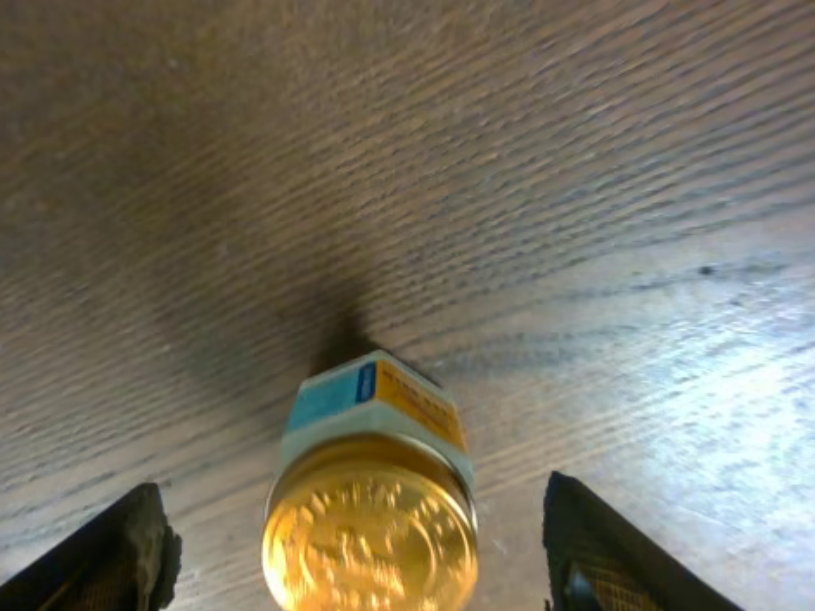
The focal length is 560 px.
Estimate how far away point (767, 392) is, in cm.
13.7
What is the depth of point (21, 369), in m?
0.152
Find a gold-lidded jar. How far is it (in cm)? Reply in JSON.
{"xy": [369, 556], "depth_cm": 9.8}
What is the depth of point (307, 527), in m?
0.098
